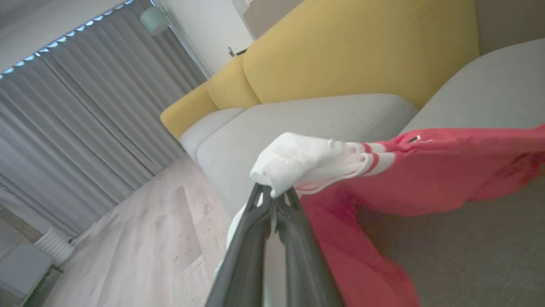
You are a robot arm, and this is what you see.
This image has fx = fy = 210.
The surface at (139,203) and the surface at (61,94) are 6 ft apart.
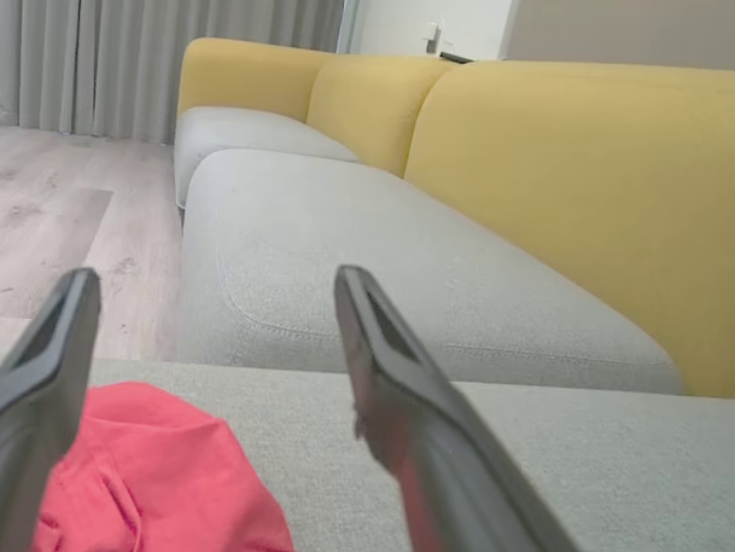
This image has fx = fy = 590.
The surface at (156,174) and the surface at (217,347) are 7 ft apart.
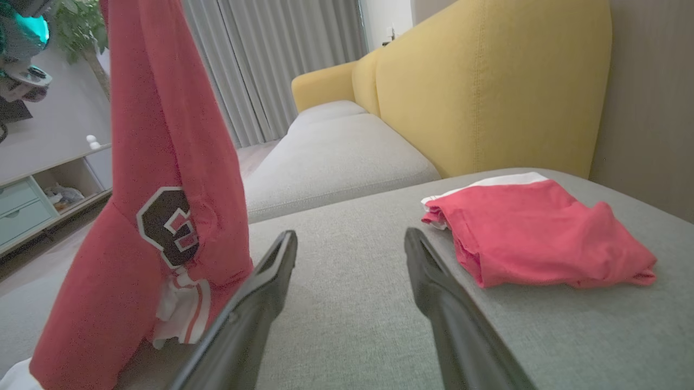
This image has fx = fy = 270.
The surface at (532,212) and the surface at (238,127) are 12 ft apart.
